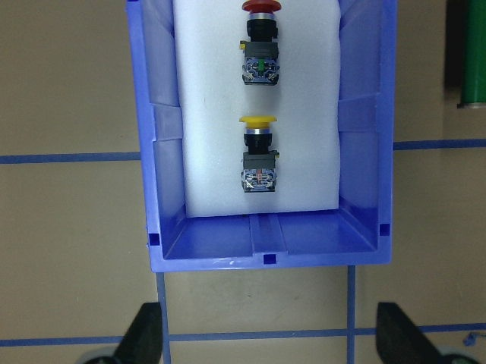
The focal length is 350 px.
Operator: Sideways and up-down adjustment to point the claw at the yellow button at (258,155)?
Robot: left 0.000 meters and up 0.064 meters
Operator: how far till the fingertips are even with the red button at (260,46)
Robot: 0.200 meters
Operator: Tell me the up/down offset of the red button at (260,46) relative to the end effector's line of sight in the wrist image.
Robot: up 0.168 meters
Operator: How far forward of the tool tip is the yellow button at (258,155), along the tool axis?
Robot: 0.206 meters
